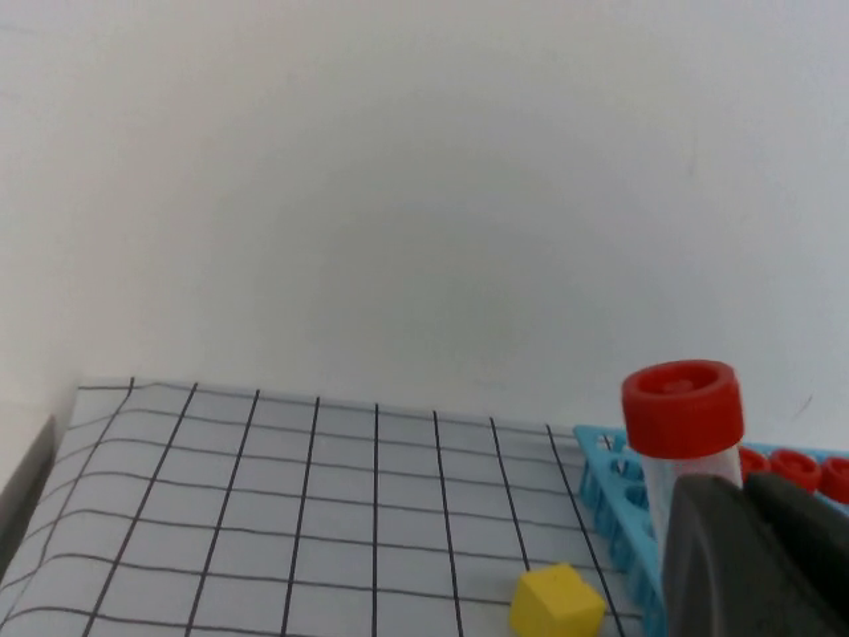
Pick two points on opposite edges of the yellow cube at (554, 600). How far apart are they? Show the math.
True size ~ 5.3 cm
Endpoints: (512, 600), (605, 600)
Apparent size = 605 - 512 = 93 px
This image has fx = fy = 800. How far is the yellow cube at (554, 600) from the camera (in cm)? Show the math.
Distance = focal length * true size / apparent size = 800 * 5.3 / 93 = 45.6 cm
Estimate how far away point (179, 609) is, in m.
0.454
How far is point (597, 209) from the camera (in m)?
0.630
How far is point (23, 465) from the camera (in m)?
0.634
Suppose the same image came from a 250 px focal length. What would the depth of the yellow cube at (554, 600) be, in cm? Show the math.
Distance = focal length * true size / apparent size = 250 * 5.3 / 93 = 14.2 cm
